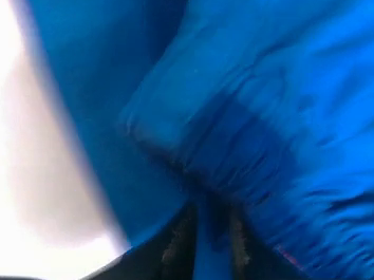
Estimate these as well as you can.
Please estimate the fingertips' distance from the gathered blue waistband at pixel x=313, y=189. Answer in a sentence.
The gathered blue waistband at pixel x=313, y=189 lies roughly 5.1 centimeters from the fingertips.
